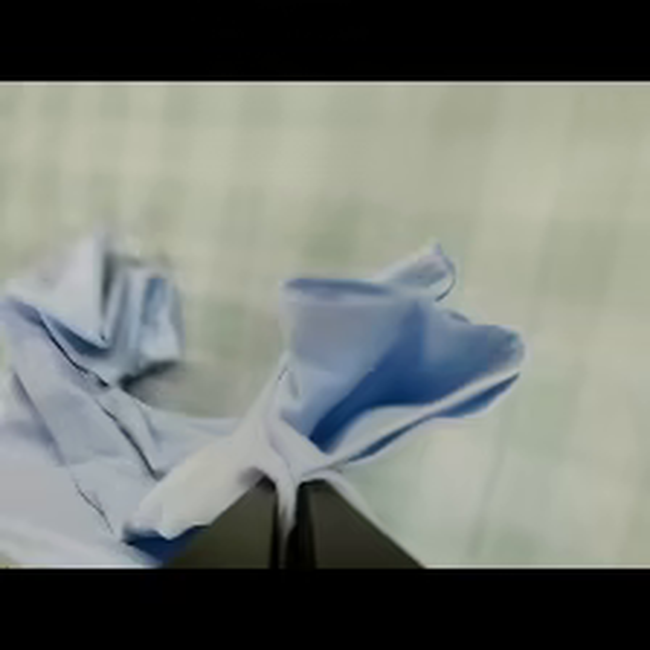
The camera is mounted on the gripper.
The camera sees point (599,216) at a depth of 37 centimeters.
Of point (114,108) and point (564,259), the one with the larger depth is point (114,108).
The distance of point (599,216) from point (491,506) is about 17 centimeters.
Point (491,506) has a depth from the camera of 39 centimeters.
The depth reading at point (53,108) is 62 centimeters.
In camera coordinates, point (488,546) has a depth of 39 centimeters.
